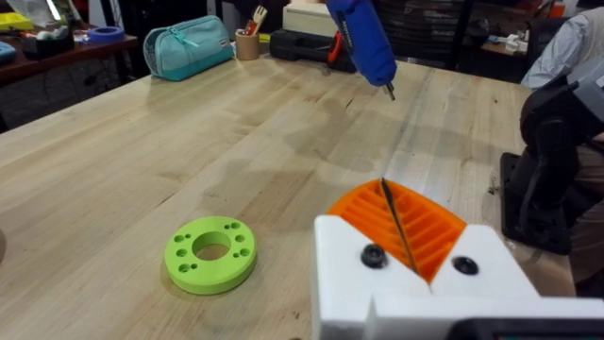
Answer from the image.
[INFO] camera depth of the point at column 217, row 222: 14.4 in
[INFO] distance camera to the point at column 301, row 211: 16.5 in
[INFO] depth order the point at column 380, row 37 vs the point at column 411, row 290 - farther: The point at column 380, row 37
[INFO] real distance the point at column 411, row 290 to the point at column 416, row 167: 17.1 in
[INFO] sensor-to-point at column 416, row 167 distance: 20.1 in
[INFO] Distance (the point at column 217, row 222, the point at column 97, row 111): 14.7 in
[INFO] the point at column 289, row 14 distance from the point at column 301, row 211: 24.6 in
[INFO] distance from camera to the point at column 97, row 111: 23.1 in
